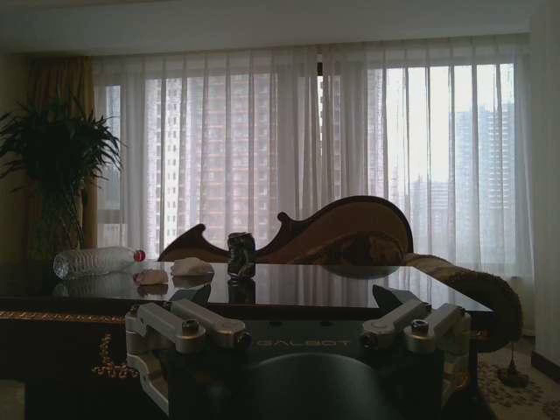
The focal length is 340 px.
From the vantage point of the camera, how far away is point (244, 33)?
2.46 meters

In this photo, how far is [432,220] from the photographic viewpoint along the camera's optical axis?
2667mm

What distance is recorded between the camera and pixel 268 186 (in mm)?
2806

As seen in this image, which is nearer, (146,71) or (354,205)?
(354,205)

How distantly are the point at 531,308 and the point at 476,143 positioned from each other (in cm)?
132.5

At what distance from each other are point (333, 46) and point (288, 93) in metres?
0.53

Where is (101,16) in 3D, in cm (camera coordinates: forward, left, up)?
(217.7, 112.1, 126.0)

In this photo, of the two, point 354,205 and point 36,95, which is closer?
point 354,205

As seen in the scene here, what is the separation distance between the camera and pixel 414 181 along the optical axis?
2693 millimetres

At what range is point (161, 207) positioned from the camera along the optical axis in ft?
9.48

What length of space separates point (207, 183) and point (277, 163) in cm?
60.7

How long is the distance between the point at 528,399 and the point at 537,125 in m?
1.55

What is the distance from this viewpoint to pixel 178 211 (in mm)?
2880

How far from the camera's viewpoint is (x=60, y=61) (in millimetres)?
2870

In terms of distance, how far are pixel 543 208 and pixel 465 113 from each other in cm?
99.9

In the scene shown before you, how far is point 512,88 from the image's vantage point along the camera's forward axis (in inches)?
103.50

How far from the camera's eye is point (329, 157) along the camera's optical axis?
277.1cm

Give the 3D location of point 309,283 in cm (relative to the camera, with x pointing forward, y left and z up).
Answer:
(66.7, -6.4, -14.0)

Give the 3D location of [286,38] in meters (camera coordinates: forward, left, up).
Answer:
(2.539, -0.076, 1.299)

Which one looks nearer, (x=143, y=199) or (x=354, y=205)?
(x=354, y=205)

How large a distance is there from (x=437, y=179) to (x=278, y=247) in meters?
1.42
